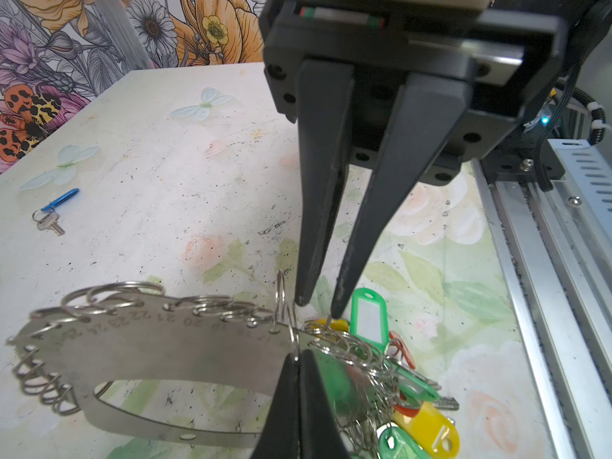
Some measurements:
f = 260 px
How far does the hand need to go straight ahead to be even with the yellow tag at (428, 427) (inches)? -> 1.0
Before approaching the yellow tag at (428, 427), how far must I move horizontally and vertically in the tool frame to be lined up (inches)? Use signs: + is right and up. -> (3.2, -3.6)
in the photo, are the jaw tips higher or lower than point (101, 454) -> higher
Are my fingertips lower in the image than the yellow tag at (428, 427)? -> no
